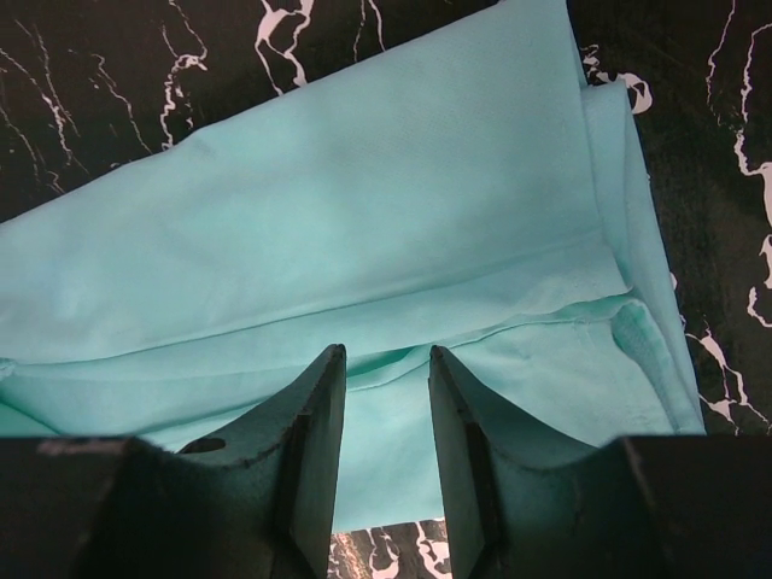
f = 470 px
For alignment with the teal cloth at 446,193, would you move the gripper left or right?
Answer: Right.
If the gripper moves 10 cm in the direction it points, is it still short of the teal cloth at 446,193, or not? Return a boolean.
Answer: False
